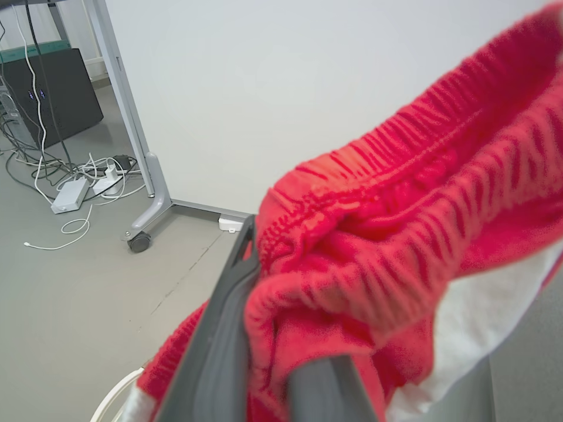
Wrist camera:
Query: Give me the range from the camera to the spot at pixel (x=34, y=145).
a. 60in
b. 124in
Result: a. 60in
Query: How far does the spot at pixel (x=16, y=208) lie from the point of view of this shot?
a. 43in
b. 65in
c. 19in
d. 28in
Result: a. 43in
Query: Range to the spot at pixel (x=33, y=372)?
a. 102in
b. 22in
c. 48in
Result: b. 22in
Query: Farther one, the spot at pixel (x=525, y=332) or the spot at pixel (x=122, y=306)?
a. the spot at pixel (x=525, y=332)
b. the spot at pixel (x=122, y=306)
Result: b. the spot at pixel (x=122, y=306)
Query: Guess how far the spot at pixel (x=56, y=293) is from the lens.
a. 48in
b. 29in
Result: b. 29in
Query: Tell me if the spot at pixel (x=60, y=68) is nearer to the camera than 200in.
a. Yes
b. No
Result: a. Yes
